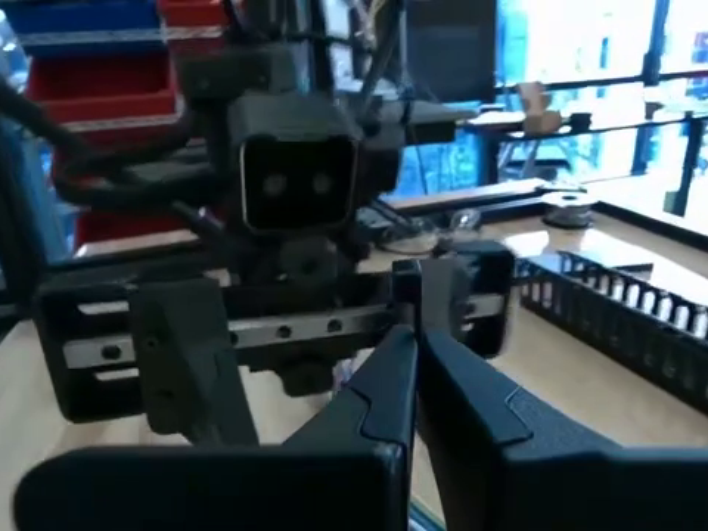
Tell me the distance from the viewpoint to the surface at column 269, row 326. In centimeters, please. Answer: 18 cm
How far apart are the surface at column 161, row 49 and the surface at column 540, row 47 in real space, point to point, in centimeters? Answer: 251 cm
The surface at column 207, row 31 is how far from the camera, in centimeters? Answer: 213 cm
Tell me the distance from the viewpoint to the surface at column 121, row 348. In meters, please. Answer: 0.16 m
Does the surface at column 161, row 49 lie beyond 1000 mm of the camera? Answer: yes
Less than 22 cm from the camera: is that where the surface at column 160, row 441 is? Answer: no
